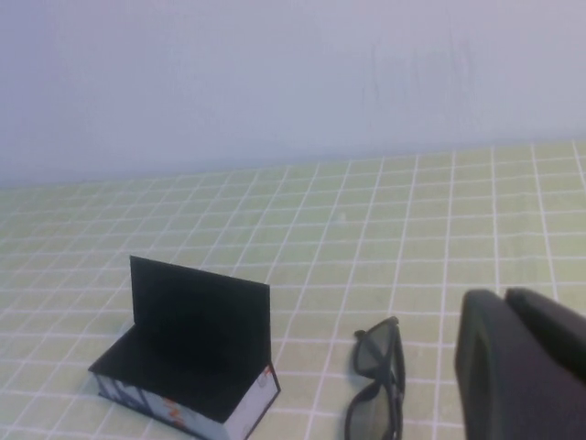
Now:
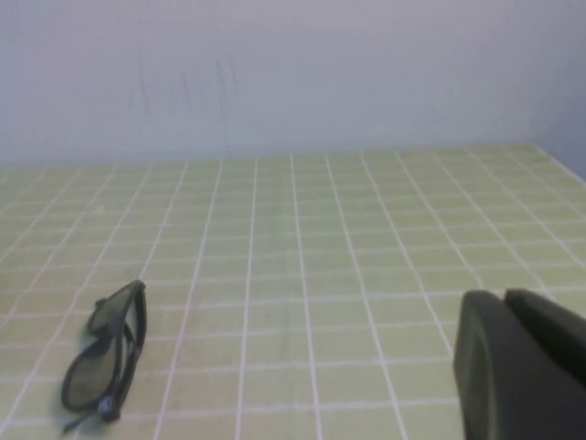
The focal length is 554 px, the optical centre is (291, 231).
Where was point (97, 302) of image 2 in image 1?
[356, 333]
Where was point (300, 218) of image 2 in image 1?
[550, 236]
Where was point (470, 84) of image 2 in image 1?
out of view
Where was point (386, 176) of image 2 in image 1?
out of view
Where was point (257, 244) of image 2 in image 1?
[504, 269]
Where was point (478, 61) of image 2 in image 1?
out of view
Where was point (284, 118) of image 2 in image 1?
[525, 108]
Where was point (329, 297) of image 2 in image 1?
out of view
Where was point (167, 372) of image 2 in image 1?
[430, 422]
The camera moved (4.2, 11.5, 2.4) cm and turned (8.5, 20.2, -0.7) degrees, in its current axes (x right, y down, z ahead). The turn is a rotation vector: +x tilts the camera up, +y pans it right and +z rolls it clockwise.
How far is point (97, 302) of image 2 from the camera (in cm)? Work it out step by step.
Same point in image 1: (356, 333)
Lens distortion: small
Corrected for the turn = (356, 333) rotated by (-8.5, -20.2, 0.7) degrees = (154, 425)
Parallax in y = 425 - 302 = 123 px
Pixels from centre = 425 - 231 = 194 px
Depth = (focal length * move down - pixels from centre * move ahead) / parallax = (554 * 11.5 - 194 * 2.4) / 123 = (6371 - 465.6) / 123 = 5905.4 / 123 = 48.0 cm
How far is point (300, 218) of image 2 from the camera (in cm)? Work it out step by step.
Same point in image 1: (550, 236)
Lens distortion: small
Corrected for the turn = (550, 236) rotated by (-8.5, -20.2, 0.7) degrees = (339, 317)
Parallax in y = 317 - 218 = 99 px
Pixels from centre = 317 - 231 = 86 px
Depth = (focal length * move down - pixels from centre * move ahead) / parallax = (554 * 11.5 - 86 * 2.4) / 99 = (6371 - 206.4) / 99 = 6164.6 / 99 = 62.3 cm
